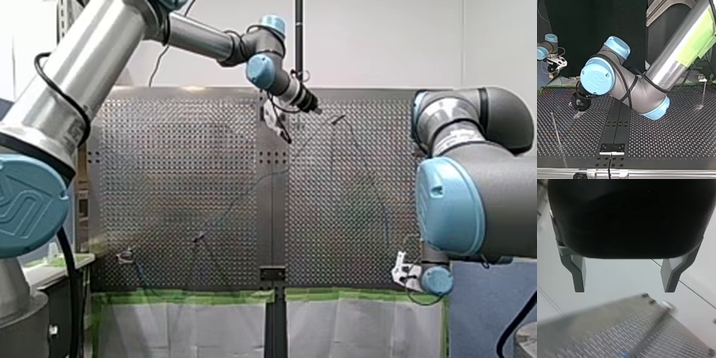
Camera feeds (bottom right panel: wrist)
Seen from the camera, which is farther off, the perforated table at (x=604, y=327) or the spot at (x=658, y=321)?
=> Looks like the perforated table at (x=604, y=327).
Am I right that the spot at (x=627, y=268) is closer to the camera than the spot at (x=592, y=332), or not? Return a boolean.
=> False
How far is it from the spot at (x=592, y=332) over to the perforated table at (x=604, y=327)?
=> That's roughly 4.0 cm.
